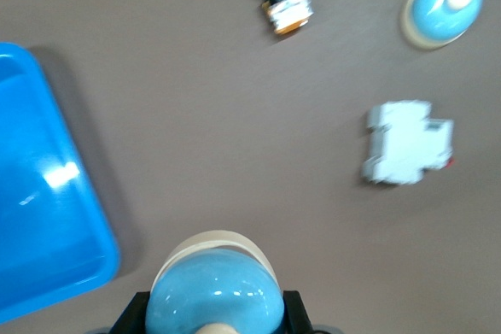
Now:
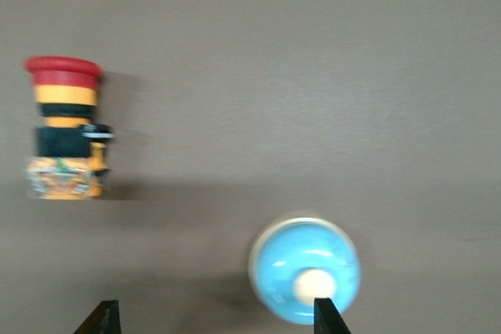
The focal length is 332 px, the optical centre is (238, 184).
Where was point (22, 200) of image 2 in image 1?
[258, 52]
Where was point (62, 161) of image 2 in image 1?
[289, 1]
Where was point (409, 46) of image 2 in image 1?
out of view
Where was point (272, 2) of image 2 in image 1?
out of view
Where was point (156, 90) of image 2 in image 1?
out of view
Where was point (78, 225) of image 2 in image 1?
[296, 52]
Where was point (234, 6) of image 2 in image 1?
out of view
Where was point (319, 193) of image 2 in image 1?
out of view
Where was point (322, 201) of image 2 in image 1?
out of view
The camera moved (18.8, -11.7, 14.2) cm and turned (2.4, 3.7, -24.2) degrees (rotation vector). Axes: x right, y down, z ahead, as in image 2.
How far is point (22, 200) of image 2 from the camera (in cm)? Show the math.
In image 1: (258, 52)
Lens distortion: small
Without the rotation = (258, 52) rotated by (-2.4, -3.7, 24.2) degrees = (285, 83)
Disparity in x = 285 - 22 = 263 px
Pixels from centre = 285 - 238 = 47 px
Depth = (focal length * move right - pixels from centre * move ahead) / disparity = (332 * 18.8 - 47 * 14.2) / 263 = (6241.6 - 667.4) / 263 = 5574.2 / 263 = 21.2 cm
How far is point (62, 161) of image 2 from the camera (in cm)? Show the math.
In image 1: (289, 1)
Lens distortion: small
Without the rotation = (289, 1) rotated by (-2.4, -3.7, 24.2) degrees = (332, 52)
Disparity in x = 332 - 62 = 270 px
Pixels from centre = 332 - 238 = 94 px
Depth = (focal length * move right - pixels from centre * move ahead) / disparity = (332 * 18.8 - 94 * 14.2) / 270 = (6241.6 - 1334.8) / 270 = 4906.8 / 270 = 18.2 cm
